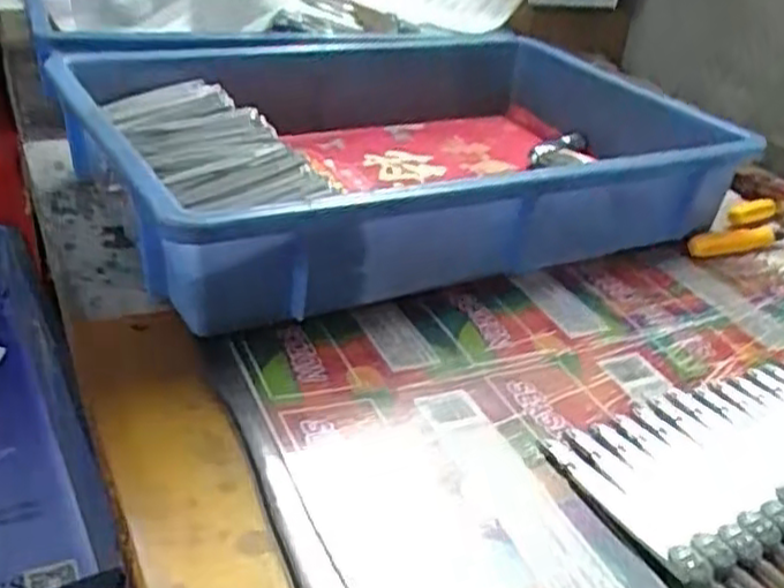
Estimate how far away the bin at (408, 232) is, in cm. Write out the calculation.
Endpoints: (77, 169), (767, 141)
Actual span ≈ 49.7 cm
Span in pixels = √((767 − 77)² + (169 − 141)²) = 691 px
Focal length ≈ 820 px
Depth = focal length × actual span ÷ span in pixels = 820 × 49.7 ÷ 691 = 59.0 cm
